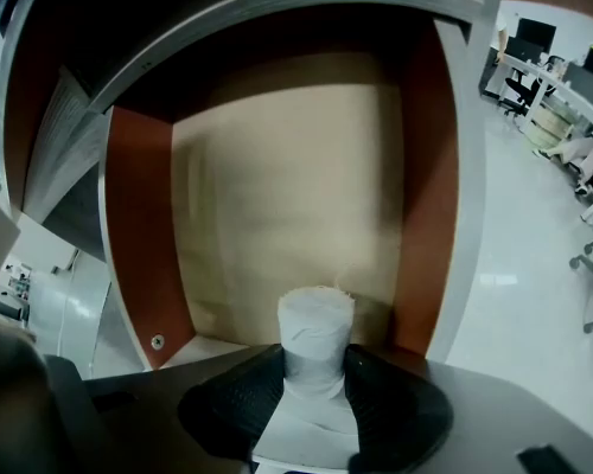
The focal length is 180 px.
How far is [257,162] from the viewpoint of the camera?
0.357 feet

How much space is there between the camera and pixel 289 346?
0.089m

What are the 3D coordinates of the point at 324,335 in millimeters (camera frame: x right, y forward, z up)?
(13, 82, -50)

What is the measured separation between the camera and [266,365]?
7.4 centimetres

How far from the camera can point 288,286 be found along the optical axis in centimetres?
12.0

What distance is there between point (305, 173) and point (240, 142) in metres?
0.048

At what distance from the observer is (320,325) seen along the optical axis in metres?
0.083

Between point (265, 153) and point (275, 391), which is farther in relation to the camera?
point (265, 153)

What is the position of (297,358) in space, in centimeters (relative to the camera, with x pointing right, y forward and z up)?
(-0.1, 8.8, -6.8)

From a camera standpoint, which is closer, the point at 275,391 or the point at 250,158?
the point at 275,391

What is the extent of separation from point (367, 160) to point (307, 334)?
0.331ft

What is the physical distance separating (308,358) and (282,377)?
0.083ft

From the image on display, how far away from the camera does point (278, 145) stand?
0.340ft

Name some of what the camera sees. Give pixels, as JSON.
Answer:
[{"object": "open drawer", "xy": [138, 228]}]

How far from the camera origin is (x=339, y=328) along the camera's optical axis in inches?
3.23

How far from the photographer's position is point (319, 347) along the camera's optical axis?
83 mm

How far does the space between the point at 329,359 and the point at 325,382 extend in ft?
0.061
